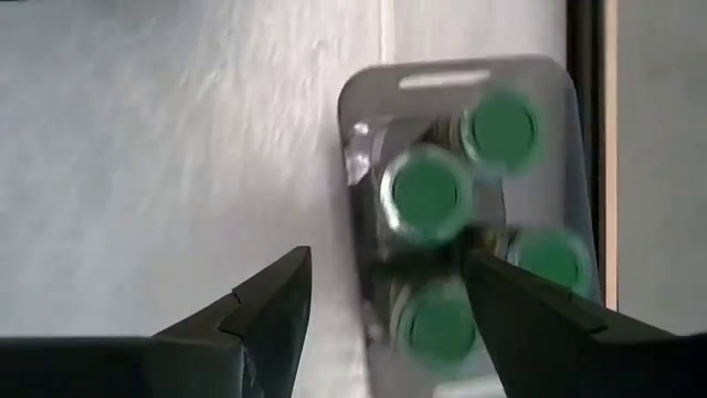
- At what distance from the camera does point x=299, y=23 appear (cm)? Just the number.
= 27.4
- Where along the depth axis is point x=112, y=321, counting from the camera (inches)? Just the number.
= 9.8
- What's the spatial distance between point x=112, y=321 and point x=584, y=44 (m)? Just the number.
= 0.423
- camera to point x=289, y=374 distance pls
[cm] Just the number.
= 8.2
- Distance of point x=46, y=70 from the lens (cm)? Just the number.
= 25.2
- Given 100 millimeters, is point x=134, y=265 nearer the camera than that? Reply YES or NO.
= NO.
